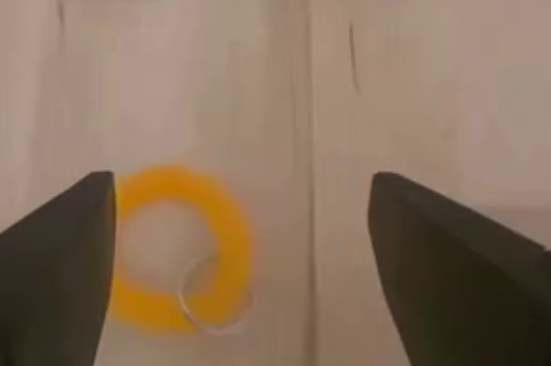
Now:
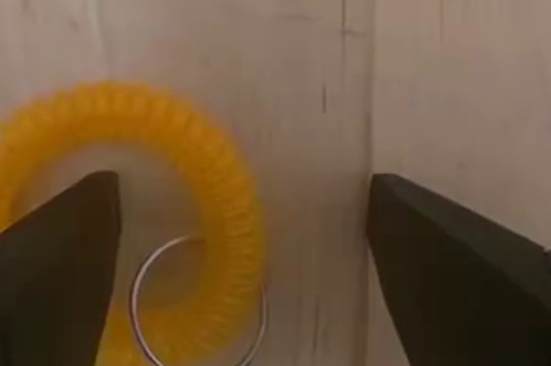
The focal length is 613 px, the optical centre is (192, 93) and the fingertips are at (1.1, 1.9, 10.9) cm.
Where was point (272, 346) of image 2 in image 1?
[259, 313]
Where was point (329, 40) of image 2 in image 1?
[288, 149]
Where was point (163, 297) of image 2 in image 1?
[194, 289]
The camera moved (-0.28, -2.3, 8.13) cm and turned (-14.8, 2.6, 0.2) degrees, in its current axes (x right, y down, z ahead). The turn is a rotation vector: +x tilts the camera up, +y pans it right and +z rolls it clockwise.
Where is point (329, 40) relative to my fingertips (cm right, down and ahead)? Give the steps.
Same point in image 1: (288, 149)
Lens distortion: small
Corrected for the turn = (288, 149) rotated by (14.8, -2.6, -0.2) degrees = (260, -11)
Disparity in x = 260 - 329 = -69 px
Pixels from centre = 260 - 192 = 68 px
Depth = (focal length * move right - pixels from centre * move ahead) / disparity = (613 * (-0.28) - 68 * 8.13) / (-69) = (-171.64 - 552.84) / (-69) = -724.48 / (-69) = 10.5 cm
Right of the camera = (x - centre x) * depth / focal length = (329 - 192) * 10.5 / 613 = 2.3 cm
Down from the camera = (y - centre y) * depth / focal length = (40 - 93) * 10.5 / 613 = -0.9 cm
Offset = (right, down, depth) - fingertips = (2.3, -0.9, 10.5) - (1.1, 1.9, 10.9) = (1.2, -2.8, -0.4) cm
Between the fingers? no
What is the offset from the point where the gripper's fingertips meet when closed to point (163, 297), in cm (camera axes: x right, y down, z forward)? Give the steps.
Same point in image 1: (194, 289)
Lens distortion: small
Corrected for the turn = (194, 289) rotated by (14.8, -2.6, -0.2) degrees = (167, 124)
Disparity in y = 124 - 297 = -173 px
Pixels from centre = 124 - 93 = 31 px
Depth = (focal length * move down - pixels from centre * move ahead) / disparity = (613 * (-2.3) - 31 * 8.13) / (-173) = (-1409.9 - 252.03) / (-173) = -1661.93 / (-173) = 9.6 cm
Right of the camera = (x - centre x) * depth / focal length = (163 - 192) * 9.6 / 613 = -0.5 cm
Down from the camera = (y - centre y) * depth / focal length = (297 - 93) * 9.6 / 613 = 3.2 cm
Offset = (right, down, depth) - fingertips = (-0.5, 3.2, 9.6) - (1.1, 1.9, 10.9) = (-1.6, 1.3, -1.3) cm
Between the fingers? yes
